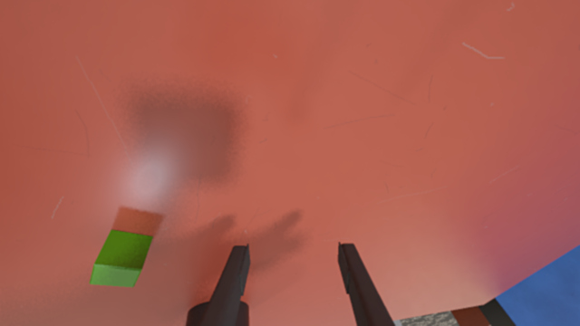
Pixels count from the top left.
<question>Current distance from fingertips to point (264,199)? Round it.</question>
<answer>around 5 cm</answer>
<question>Current distance from fingertips to the cube at pixel (120,259)? Round it.</question>
<answer>around 11 cm</answer>
<question>Current distance from fingertips to point (528,83)? Round it.</question>
<answer>around 15 cm</answer>
<question>Current distance from fingertips to point (82,257)? Round it.</question>
<answer>around 15 cm</answer>
